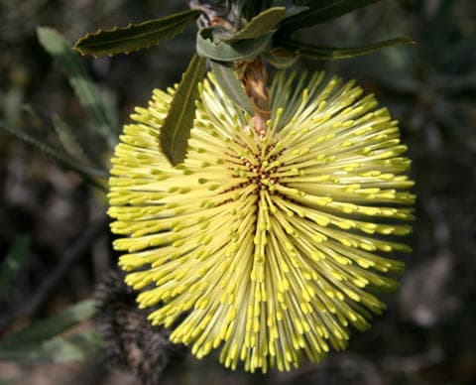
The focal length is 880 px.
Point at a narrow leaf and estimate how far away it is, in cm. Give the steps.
Pixel: (339, 51)
Opposite edges: (277, 44), (415, 43)
Span in the image = sqrt((415 - 277)**2 + (44 - 43)**2) = 138 px
True span ~ 4.1 cm
Distance from the camera = focal length * true span / span in the image = 880 * 4.1 / 138 = 26.1 cm
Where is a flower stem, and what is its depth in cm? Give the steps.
Pixel: (257, 91)
Opposite edges: (251, 62), (264, 134)
Span in the image = sqrt((264 - 251)**2 + (134 - 62)**2) = 73 px
True span ~ 2.3 cm
Distance from the camera = focal length * true span / span in the image = 880 * 2.3 / 73 = 27.7 cm
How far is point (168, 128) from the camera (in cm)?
24.3
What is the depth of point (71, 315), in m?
0.356
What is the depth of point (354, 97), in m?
0.276
